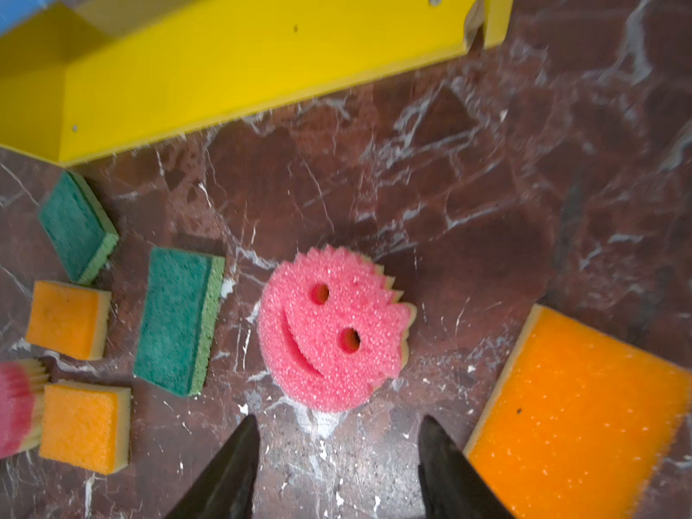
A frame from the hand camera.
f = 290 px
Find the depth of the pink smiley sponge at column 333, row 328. 18.9 cm
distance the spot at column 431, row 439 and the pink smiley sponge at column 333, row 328 11.2 cm
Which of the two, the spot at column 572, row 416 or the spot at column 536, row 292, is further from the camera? The spot at column 536, row 292
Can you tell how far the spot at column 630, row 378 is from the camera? 15.4 cm
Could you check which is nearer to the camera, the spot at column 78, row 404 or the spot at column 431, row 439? The spot at column 431, row 439
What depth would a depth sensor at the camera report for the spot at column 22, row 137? 32.7 cm
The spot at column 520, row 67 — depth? 20.0 cm
